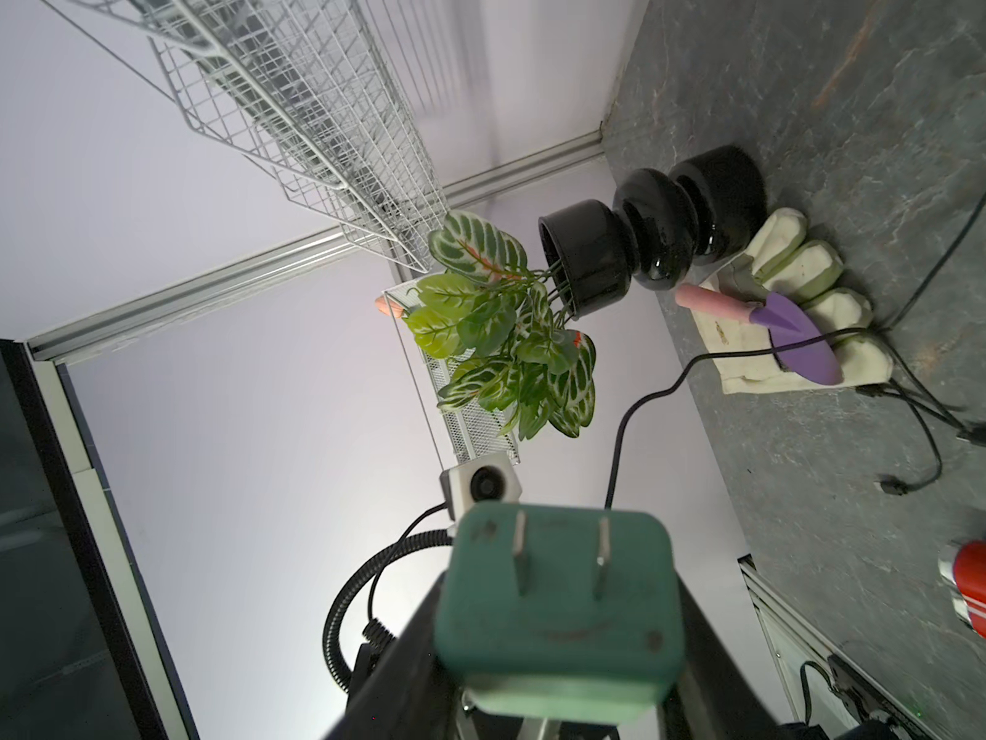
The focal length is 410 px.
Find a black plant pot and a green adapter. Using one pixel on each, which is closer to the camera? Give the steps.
Black plant pot: at (685, 217), depth ≈ 34.5 cm
Green adapter: at (558, 630), depth ≈ 6.3 cm
Depths: 6.3 < 34.5
Closer to the camera: green adapter
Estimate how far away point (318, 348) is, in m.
0.705
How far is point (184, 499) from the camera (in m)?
0.696
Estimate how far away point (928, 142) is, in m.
0.218
